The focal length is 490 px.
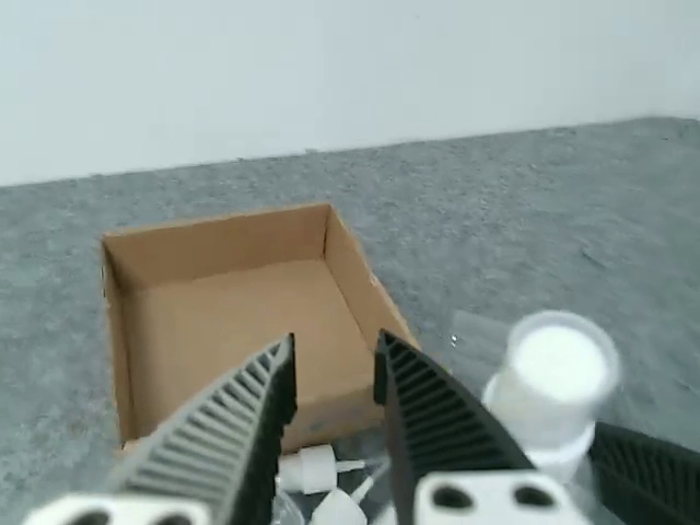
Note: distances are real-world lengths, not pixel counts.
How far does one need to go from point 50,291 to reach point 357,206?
271mm

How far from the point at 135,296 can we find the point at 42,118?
19.7 centimetres

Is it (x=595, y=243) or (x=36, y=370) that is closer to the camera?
(x=36, y=370)

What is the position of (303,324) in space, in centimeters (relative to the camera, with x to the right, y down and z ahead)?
(-3.7, 4.4, 38.1)

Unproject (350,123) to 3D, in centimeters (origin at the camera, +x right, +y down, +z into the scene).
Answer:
(-0.1, -15.8, 53.9)

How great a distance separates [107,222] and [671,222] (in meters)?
0.548

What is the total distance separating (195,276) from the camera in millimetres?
397

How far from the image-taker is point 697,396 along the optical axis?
1.204ft

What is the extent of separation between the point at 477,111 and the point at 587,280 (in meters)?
0.248

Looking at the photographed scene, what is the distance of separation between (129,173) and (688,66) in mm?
689

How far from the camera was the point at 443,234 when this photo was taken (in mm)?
464

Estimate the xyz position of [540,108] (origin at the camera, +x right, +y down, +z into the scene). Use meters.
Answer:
(0.234, -0.195, 0.609)

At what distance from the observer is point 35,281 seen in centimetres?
40.1

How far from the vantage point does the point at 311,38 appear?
1.501 ft

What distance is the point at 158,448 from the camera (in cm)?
8.7

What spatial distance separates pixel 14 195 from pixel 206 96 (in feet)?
0.663

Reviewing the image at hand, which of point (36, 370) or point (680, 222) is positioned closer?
point (36, 370)

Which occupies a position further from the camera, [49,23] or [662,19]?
[662,19]

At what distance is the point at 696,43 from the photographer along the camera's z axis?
605mm

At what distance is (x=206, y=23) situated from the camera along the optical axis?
1.392 feet

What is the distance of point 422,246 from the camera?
45.0 centimetres
